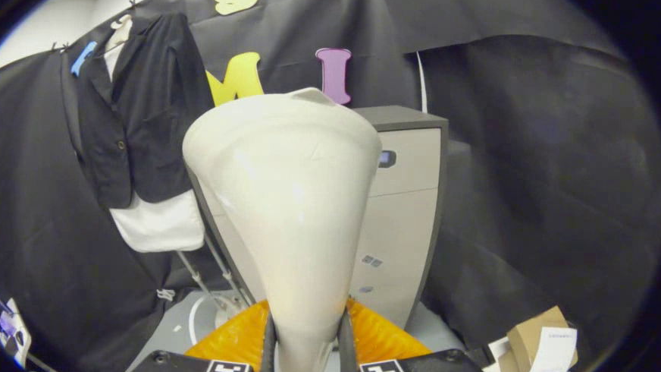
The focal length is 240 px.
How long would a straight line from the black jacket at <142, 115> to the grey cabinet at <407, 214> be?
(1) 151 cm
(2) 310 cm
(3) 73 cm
(3)
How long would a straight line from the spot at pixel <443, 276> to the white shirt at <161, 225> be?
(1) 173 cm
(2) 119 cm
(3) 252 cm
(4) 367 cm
(2)
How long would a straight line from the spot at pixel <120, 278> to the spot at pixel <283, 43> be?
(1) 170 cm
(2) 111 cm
(1)
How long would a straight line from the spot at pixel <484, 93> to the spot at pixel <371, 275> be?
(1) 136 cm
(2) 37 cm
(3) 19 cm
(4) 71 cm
(4)
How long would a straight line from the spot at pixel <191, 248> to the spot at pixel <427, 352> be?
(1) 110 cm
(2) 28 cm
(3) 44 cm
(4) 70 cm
(4)
